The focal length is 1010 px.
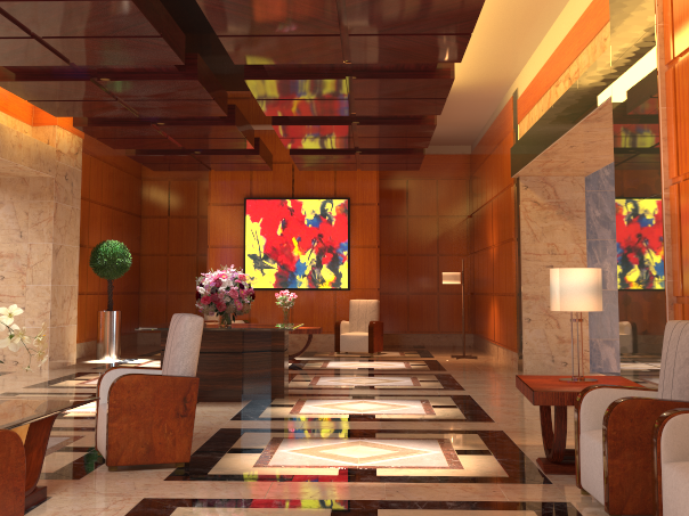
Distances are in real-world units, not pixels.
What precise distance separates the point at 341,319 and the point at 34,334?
6304 millimetres

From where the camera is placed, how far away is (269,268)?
18964 millimetres

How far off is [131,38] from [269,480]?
13.9 ft

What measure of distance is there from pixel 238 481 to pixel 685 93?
12.3 feet

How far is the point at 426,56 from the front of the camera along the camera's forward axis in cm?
924

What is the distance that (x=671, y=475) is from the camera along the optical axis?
443 cm

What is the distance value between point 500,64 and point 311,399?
18.3ft

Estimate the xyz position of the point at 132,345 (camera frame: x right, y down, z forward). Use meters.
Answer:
(-4.33, 1.78, 20.82)

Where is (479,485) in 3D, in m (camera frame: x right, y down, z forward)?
(0.78, 1.31, 5.98)

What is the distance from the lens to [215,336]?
1038cm

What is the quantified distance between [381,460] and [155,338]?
592 inches

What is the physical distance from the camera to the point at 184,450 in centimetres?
650

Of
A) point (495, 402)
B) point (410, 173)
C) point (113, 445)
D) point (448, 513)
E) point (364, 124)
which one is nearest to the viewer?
point (448, 513)

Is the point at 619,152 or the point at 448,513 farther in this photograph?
the point at 619,152

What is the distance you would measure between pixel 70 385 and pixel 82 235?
5391 millimetres

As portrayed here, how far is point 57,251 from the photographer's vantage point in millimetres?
14632

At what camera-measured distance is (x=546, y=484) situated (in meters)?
6.02

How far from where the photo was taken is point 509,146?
14.9 m

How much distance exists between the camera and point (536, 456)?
278 inches

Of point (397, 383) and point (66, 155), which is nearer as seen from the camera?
point (397, 383)

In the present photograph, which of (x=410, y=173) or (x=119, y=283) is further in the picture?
(x=410, y=173)

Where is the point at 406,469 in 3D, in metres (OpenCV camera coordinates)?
(0.39, 1.33, 6.50)

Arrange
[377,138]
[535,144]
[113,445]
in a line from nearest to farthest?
[113,445]
[535,144]
[377,138]
